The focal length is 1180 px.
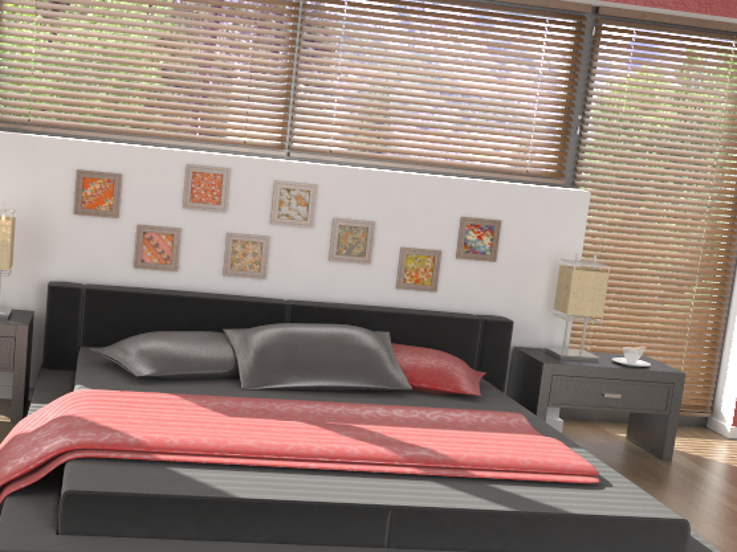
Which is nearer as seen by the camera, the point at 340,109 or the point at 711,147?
the point at 340,109

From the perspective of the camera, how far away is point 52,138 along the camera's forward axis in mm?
5189

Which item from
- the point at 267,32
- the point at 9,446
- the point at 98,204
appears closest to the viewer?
the point at 9,446

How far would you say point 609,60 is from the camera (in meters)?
5.98

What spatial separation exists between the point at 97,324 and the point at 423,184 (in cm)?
165

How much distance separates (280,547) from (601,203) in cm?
346

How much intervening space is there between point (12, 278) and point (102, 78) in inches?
41.2

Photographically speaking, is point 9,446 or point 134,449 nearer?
point 134,449

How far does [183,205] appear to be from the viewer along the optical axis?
5342mm

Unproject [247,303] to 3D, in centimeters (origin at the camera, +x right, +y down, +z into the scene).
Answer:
(-55, 13, 529)

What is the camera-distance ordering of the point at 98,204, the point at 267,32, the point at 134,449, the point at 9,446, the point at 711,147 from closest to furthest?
the point at 134,449 < the point at 9,446 < the point at 98,204 < the point at 267,32 < the point at 711,147

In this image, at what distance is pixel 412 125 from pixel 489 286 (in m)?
0.88

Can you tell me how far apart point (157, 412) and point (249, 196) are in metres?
1.67

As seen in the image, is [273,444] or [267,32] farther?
[267,32]

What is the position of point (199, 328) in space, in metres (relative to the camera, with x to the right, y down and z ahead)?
(-0.76, 0.24, 5.25)

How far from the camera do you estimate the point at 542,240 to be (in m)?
5.75

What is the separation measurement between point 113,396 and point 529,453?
146cm

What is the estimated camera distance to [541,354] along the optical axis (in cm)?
560

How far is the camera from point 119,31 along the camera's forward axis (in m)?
5.46

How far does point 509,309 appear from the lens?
5.76m

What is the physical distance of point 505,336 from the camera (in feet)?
18.3

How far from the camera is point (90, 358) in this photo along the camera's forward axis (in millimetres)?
4889

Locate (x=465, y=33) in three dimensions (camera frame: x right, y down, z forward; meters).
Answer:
(0.47, -1.17, 5.82)
